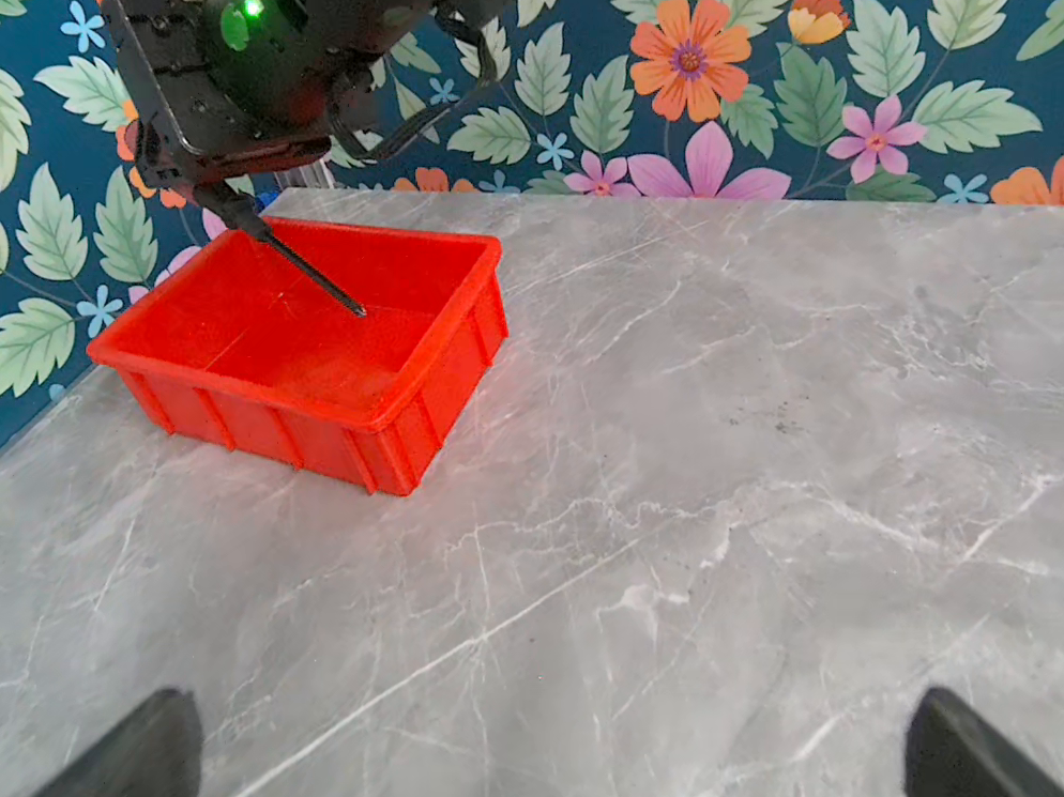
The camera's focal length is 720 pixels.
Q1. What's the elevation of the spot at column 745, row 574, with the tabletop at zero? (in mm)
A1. 0

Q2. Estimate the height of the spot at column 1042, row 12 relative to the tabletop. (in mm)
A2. 85

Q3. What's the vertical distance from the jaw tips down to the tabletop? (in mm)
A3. 171

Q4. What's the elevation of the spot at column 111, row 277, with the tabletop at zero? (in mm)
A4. 25

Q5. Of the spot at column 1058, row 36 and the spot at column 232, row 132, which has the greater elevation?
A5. spot at column 232, row 132

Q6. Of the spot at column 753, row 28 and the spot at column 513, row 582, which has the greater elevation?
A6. spot at column 753, row 28

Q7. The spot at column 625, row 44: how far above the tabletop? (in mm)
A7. 87

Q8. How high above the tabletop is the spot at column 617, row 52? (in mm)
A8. 81

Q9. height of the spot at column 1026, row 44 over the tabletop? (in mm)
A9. 68

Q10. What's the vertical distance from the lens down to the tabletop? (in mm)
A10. 267

